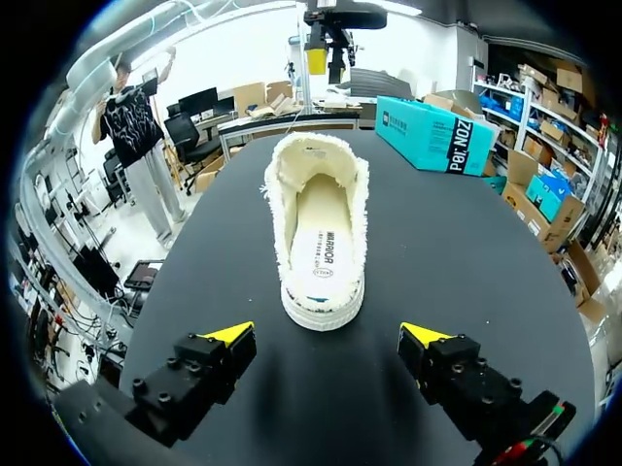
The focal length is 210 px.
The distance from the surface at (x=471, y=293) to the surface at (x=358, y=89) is 119.3 inches.
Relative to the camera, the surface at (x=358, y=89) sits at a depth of 86.4 inches.
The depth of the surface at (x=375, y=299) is 7.7 inches.
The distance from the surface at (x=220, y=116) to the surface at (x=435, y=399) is 122.9 inches.
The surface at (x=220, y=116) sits 82.5 inches from the camera.
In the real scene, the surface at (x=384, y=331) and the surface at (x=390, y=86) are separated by 127.4 inches, point to point.
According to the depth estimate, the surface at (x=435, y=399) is 2.1 inches from the camera.
